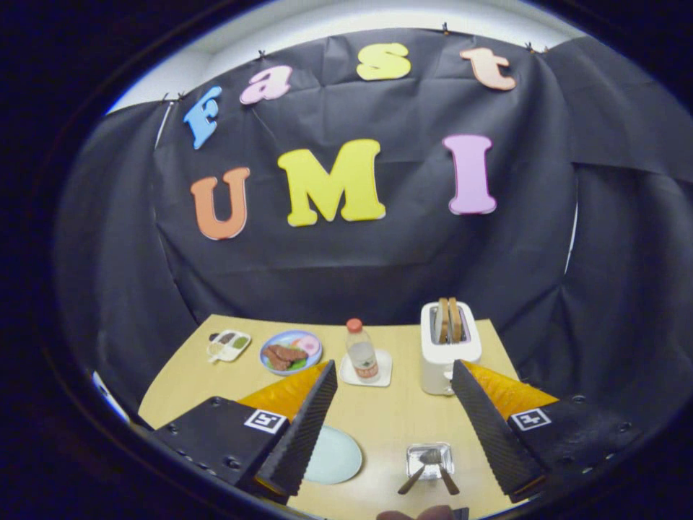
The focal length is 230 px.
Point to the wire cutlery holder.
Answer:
(429, 461)

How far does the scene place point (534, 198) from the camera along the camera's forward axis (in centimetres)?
56.3

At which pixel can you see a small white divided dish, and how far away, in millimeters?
[229, 345], 687 millimeters

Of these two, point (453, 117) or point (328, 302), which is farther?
point (328, 302)

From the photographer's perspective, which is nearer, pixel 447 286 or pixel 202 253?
pixel 447 286

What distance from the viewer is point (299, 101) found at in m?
0.638

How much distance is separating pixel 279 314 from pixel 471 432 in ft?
2.792

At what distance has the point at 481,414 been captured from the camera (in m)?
0.072

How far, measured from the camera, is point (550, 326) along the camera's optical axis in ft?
2.098

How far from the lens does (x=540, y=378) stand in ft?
2.035

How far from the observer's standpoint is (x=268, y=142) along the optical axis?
0.716 meters

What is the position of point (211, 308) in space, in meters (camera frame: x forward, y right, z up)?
(1.015, -0.710, -0.265)

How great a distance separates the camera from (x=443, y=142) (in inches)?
24.00

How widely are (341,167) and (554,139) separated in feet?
2.547

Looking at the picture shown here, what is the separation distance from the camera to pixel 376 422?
1.261ft

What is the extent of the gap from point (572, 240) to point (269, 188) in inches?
44.81

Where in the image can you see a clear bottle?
(362, 352)

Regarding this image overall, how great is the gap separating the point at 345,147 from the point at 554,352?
1.209m

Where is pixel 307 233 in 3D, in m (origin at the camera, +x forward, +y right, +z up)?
(0.814, -0.142, 0.106)

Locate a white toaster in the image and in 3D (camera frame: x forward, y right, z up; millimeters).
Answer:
(448, 348), at (389, 190, -199)

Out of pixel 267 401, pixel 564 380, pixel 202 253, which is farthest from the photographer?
pixel 202 253

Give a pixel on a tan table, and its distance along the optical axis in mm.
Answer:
[390,419], 389 mm
